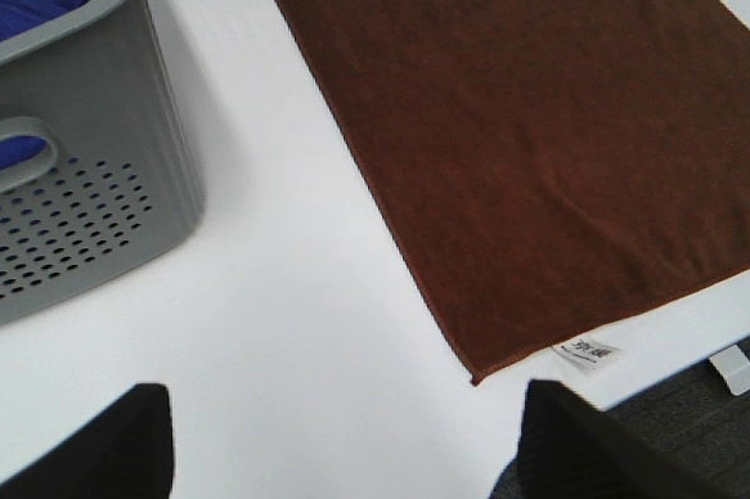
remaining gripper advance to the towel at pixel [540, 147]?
It's 34.9 cm.

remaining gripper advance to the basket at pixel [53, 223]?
It's 20.8 cm.

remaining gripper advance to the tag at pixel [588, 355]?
It's 22.8 cm.

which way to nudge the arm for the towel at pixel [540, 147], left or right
Confirmed: right.

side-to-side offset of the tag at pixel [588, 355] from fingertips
Maybe 14.7 cm to the right.

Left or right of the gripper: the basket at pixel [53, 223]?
Left, I think.

